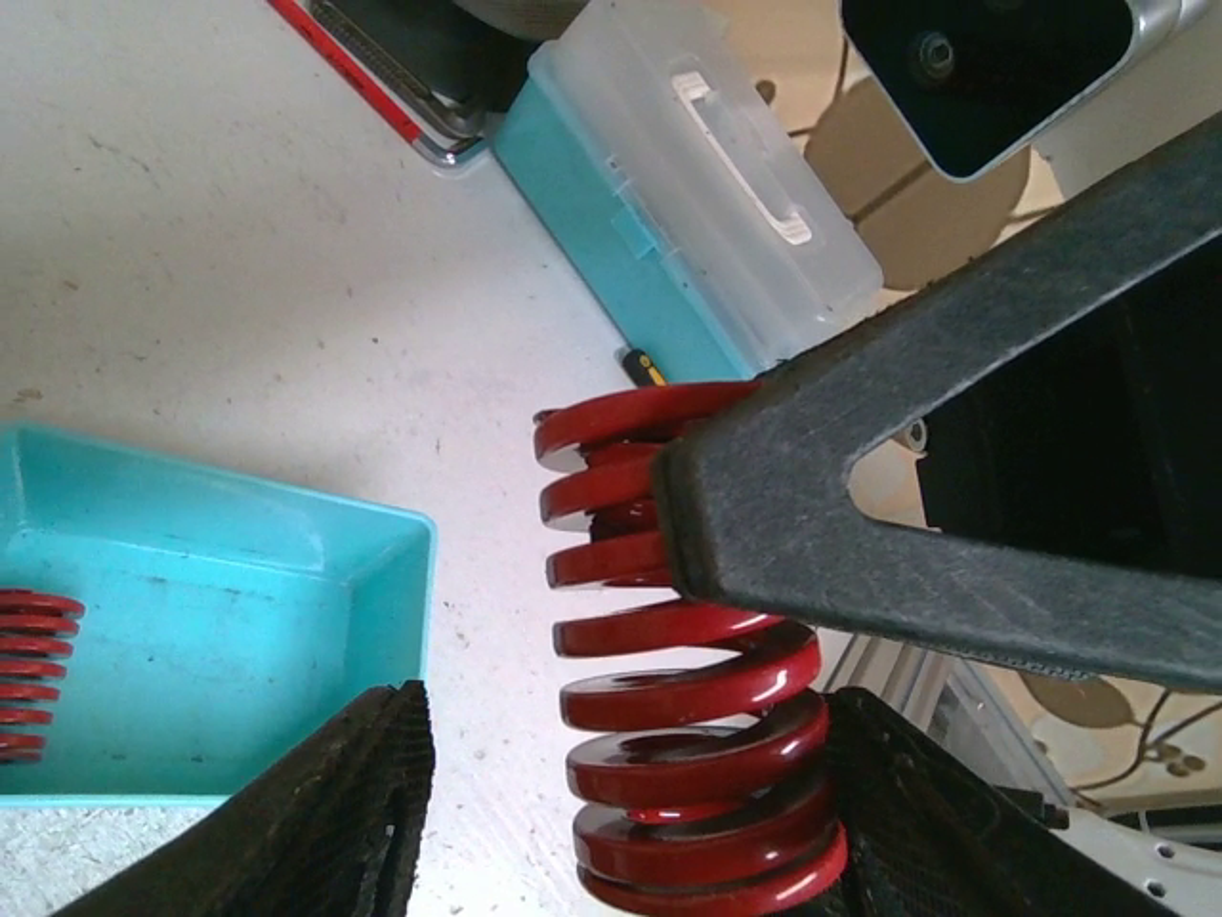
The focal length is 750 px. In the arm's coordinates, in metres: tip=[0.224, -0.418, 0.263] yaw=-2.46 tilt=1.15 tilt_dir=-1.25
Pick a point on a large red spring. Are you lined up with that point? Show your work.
Large red spring: at (707, 820)
Going straight down, the gripper lands at: (628, 729)
Error right in the picture ≈ -0.002 m
Error up in the picture ≈ -0.012 m
Picture right, in the arm's axes = (cos(yaw), sin(yaw)) = (cos(-2.46), sin(-2.46)) = (-0.777, -0.630)
Picture up, in the arm's axes = (-sin(yaw), cos(yaw)) = (0.630, -0.777)
Move = error right × picture right + error up × picture up = -0.002 × (-0.777, -0.630) + (-0.012) × (0.630, -0.777) = (-0.006, 0.011) m
Goal = tip + move = (0.224, -0.418) + (-0.006, 0.011) = (0.218, -0.407) m
Distance to move = √((-0.006)² + 0.011²) = 0.013 m
Lined up (within 0.02 m)? 0.013 < 0.02, so yes
